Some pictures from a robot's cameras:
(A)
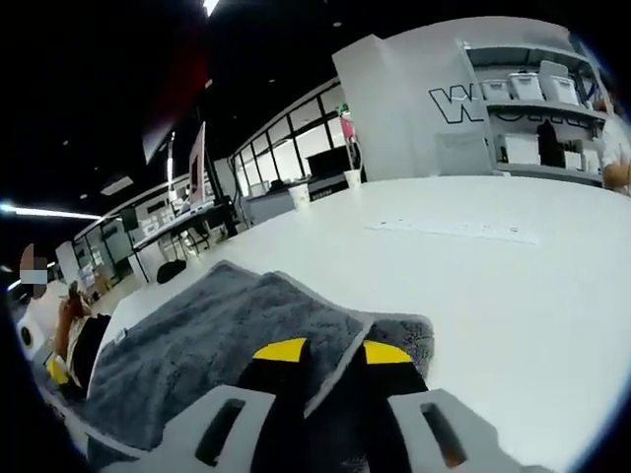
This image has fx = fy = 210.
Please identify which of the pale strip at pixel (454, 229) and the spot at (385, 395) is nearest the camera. The spot at (385, 395)
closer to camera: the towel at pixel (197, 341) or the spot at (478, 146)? The towel at pixel (197, 341)
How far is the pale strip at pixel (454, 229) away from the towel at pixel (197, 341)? Approx. 36.6 centimeters
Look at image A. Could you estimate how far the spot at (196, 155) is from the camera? Approx. 54.9 centimeters
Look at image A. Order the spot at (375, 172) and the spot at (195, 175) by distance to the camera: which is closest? The spot at (195, 175)
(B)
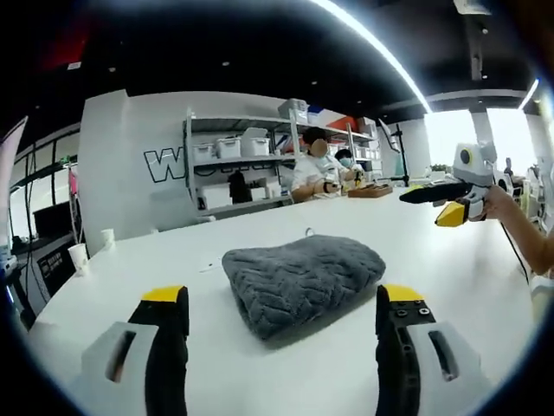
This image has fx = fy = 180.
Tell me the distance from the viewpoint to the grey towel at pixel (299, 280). Approx. 19.9 centimeters
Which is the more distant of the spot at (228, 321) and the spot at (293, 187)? The spot at (293, 187)
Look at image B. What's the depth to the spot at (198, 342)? Approx. 15.5 centimeters
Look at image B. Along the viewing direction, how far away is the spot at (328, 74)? Approx. 246.4 centimeters
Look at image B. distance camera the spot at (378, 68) Approx. 218.1 centimeters
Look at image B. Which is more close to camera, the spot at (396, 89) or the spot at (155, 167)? The spot at (155, 167)
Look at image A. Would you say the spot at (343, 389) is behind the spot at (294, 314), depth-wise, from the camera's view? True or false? False
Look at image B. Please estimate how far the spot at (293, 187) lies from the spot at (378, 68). Approx. 286.2 centimeters
